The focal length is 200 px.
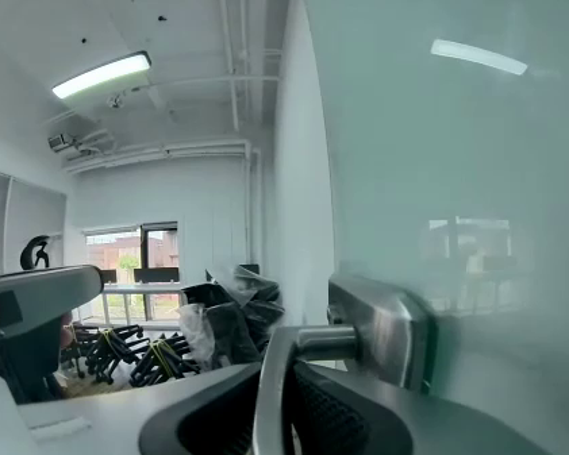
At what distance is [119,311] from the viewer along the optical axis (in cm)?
268.8

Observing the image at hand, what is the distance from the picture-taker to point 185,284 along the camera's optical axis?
3.00m

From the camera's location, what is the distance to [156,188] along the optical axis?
3.25m

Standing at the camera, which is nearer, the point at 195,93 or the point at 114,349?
the point at 114,349

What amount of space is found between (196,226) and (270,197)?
50.93 inches

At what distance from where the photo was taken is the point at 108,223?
307.8 centimetres

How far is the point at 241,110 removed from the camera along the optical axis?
3356mm

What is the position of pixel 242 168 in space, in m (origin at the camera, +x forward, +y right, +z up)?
(3.438, -0.701, 1.013)

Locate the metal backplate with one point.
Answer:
(389, 335)

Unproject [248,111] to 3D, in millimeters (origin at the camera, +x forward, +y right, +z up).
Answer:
(3350, -614, 2001)

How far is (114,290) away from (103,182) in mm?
2091

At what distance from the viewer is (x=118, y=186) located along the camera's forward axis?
3.17 meters

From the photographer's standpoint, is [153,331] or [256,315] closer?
[256,315]

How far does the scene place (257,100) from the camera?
301.8 cm

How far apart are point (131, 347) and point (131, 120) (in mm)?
3824

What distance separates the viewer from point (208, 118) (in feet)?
11.07

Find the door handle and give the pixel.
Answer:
(273,443)

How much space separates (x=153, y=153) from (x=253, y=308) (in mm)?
3199
